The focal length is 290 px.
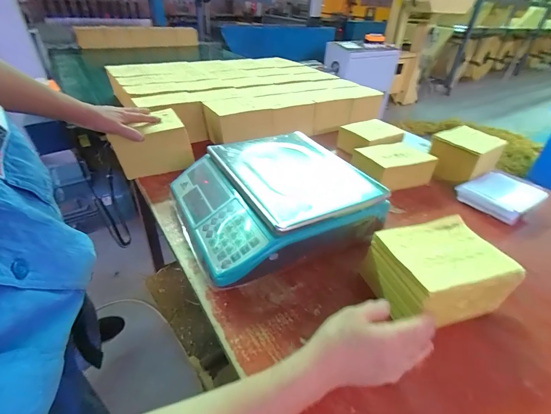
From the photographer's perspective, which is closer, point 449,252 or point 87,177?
point 449,252

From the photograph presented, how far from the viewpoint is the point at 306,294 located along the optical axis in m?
0.430

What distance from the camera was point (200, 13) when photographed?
2208 millimetres

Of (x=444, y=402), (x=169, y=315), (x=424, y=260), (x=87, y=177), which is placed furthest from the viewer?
(x=87, y=177)

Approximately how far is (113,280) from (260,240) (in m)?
1.271

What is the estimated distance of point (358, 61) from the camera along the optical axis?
7.696ft

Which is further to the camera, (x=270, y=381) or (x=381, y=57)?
(x=381, y=57)

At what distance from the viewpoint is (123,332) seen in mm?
1175

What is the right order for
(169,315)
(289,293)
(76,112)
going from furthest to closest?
(169,315), (76,112), (289,293)

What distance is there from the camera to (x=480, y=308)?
40.1 cm

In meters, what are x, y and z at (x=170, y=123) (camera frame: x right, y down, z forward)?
(-0.241, -0.191, 0.659)

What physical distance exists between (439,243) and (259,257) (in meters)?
0.264

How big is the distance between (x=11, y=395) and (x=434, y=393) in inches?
15.62

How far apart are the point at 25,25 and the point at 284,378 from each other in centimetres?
162.8

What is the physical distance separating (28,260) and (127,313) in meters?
1.183

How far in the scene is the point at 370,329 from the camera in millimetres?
305

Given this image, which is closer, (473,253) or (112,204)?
(473,253)

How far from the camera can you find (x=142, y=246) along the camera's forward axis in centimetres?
147.4

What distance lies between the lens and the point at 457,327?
0.395 meters

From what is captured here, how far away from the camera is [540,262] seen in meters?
0.532

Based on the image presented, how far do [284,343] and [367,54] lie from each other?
259.4cm

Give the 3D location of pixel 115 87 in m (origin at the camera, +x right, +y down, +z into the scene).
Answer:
(-0.593, -0.445, 1.063)

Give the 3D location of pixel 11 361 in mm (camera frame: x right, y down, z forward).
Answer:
(-199, 116, 216)
